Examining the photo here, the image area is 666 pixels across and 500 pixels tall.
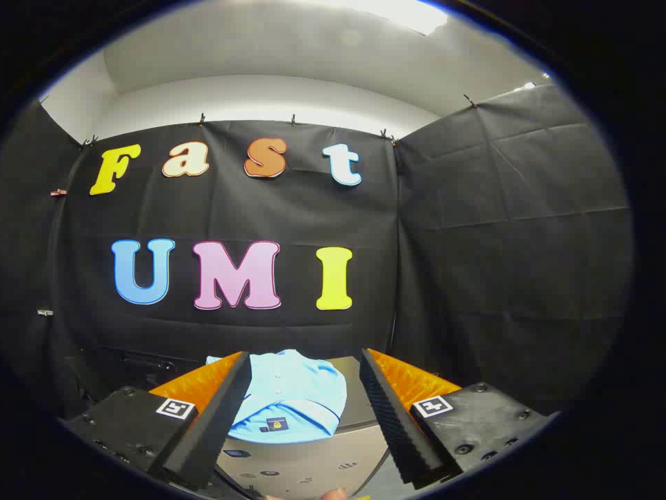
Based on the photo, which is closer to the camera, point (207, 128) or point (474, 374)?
point (474, 374)

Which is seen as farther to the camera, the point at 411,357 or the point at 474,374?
the point at 411,357

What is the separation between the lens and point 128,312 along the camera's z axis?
24.98 inches

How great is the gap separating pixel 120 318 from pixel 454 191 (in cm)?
163.8

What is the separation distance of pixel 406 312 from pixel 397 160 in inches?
38.46

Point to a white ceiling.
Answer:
(288, 63)

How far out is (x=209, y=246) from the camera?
2.742ft

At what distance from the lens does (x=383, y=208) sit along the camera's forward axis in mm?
1170

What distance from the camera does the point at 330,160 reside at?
3.670 feet

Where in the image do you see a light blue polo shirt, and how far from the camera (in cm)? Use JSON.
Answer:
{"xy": [288, 396], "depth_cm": 32.1}

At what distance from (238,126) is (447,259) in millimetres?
1286

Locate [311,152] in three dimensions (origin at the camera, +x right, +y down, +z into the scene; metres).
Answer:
(-0.103, -0.593, 1.098)

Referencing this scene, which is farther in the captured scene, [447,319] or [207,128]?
[207,128]

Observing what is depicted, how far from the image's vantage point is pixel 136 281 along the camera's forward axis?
679 millimetres

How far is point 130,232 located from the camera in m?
0.704

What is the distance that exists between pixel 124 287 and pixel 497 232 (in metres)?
1.556

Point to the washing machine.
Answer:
(309, 462)

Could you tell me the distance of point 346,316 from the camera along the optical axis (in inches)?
38.89

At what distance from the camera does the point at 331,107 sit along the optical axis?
1.686m

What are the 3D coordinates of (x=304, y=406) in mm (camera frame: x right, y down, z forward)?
(-40, 302, 294)
